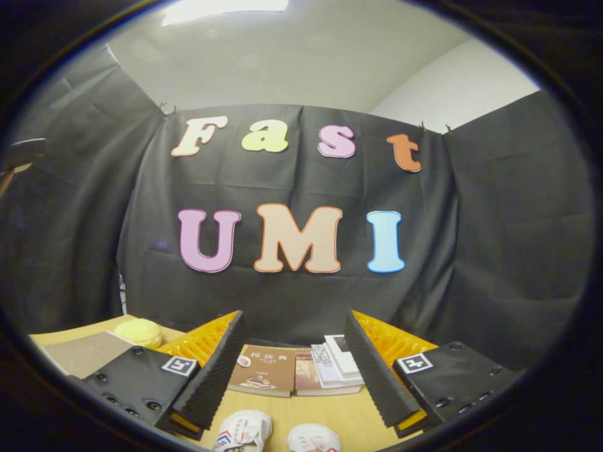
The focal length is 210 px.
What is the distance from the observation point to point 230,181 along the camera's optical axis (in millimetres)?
962

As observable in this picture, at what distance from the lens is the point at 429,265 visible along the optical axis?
2.794ft

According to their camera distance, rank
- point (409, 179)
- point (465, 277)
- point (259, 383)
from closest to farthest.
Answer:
1. point (259, 383)
2. point (465, 277)
3. point (409, 179)

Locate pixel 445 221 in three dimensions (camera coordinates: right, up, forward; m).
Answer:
(0.773, 0.038, 0.913)

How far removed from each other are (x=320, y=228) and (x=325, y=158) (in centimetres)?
41.9

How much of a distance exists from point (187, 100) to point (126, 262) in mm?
1355

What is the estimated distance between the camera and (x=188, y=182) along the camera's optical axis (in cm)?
95.5

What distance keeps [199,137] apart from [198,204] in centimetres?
52.0

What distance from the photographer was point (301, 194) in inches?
37.12

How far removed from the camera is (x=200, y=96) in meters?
1.122

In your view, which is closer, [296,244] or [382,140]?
[296,244]

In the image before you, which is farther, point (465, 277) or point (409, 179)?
point (409, 179)

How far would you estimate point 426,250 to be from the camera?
2.773 ft

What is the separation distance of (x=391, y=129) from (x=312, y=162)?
61.4 cm

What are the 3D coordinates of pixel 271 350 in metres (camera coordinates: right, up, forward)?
(-0.103, -0.481, 0.570)

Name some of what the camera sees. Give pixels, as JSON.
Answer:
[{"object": "yellow bun", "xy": [138, 332]}]

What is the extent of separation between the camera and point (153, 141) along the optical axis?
991 mm

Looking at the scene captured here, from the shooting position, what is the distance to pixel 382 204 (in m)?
0.940
